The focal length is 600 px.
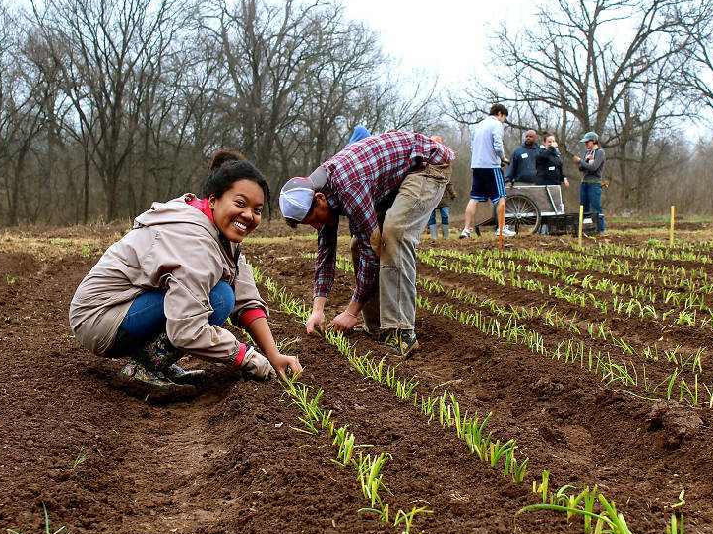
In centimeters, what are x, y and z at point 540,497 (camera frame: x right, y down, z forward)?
(57, 71, 188)

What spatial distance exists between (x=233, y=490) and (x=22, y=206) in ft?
97.0

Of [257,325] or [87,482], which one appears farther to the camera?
[257,325]

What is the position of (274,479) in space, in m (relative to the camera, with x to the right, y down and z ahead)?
(-0.27, 0.71, 2.02)

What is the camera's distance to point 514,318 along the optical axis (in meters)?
4.53

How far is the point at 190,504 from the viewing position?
79.1 inches

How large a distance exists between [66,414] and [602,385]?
247 cm

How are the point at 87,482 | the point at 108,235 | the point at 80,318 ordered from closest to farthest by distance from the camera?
the point at 87,482, the point at 80,318, the point at 108,235

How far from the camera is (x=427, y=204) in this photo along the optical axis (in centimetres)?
370

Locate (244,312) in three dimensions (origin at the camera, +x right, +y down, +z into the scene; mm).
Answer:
(-570, 230, 3067)

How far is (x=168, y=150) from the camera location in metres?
28.1

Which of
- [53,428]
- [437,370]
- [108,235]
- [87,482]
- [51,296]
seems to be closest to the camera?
[87,482]

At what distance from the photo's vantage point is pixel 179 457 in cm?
241

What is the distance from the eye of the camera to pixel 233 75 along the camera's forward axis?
24.0m

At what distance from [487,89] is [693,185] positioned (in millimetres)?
8140

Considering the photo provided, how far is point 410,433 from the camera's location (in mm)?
2402

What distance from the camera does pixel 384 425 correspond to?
2484 millimetres

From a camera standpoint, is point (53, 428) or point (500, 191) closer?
point (53, 428)

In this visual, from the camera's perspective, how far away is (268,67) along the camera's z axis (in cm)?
2397

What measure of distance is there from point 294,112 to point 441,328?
23068 mm

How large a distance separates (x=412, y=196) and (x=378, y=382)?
116cm

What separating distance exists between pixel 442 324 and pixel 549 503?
2607mm

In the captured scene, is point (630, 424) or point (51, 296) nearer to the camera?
point (630, 424)
